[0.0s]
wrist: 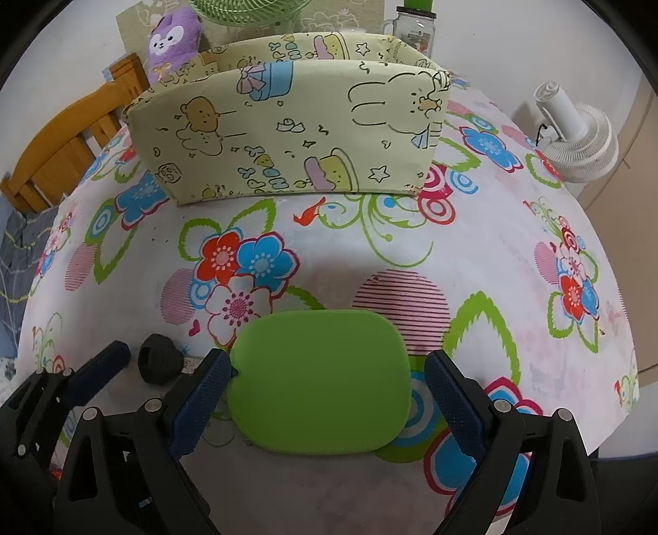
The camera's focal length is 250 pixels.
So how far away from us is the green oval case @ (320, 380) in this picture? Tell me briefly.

Roughly 11.3 centimetres from the viewpoint.

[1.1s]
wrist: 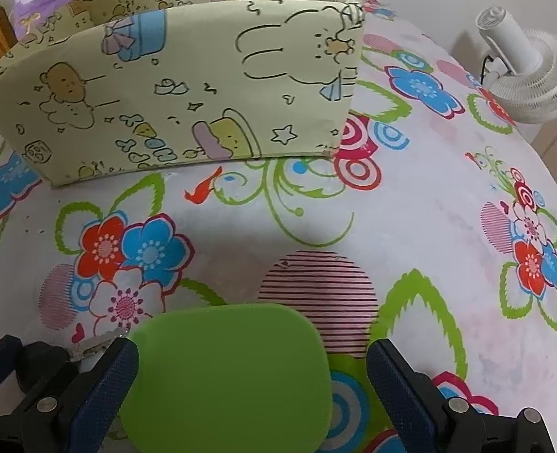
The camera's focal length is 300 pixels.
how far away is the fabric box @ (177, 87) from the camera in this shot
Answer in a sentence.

The camera is 11.9 centimetres from the fabric box @ (177, 87).

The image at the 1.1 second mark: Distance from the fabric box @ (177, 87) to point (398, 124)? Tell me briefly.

About 16.1 centimetres.

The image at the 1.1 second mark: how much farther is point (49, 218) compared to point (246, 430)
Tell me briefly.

About 5.6 centimetres further away.

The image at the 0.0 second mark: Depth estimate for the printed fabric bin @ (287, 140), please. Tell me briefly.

Around 12.7 centimetres.

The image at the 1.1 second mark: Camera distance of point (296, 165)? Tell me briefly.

17.6 centimetres, roughly.

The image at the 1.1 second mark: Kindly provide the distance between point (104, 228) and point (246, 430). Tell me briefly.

~13.0 centimetres

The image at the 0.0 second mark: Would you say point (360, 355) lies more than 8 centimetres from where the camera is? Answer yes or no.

yes

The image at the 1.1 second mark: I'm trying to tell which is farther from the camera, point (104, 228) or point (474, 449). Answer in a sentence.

Point (104, 228) is the farther one.

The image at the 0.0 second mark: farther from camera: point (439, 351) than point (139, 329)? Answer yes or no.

no

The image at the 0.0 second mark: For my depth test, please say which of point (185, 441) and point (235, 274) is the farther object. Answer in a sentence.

The more distant is point (235, 274).

